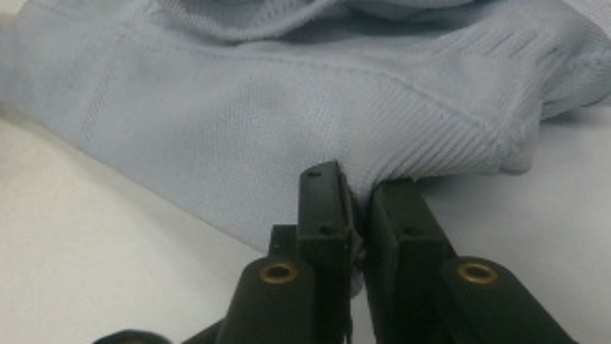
(1) Estimate the camera's range to the spot at (311, 305). [centimetres] Leave out the unit.
Solution: 7
(2) Is the spot at (479, 147) in front of the spot at (87, 7), as seen from the camera? True or false?
Solution: true
(3) What's the 3D distance the spot at (223, 5) to the spot at (87, 7)? [centimetres] Leave out the unit.
Solution: 8
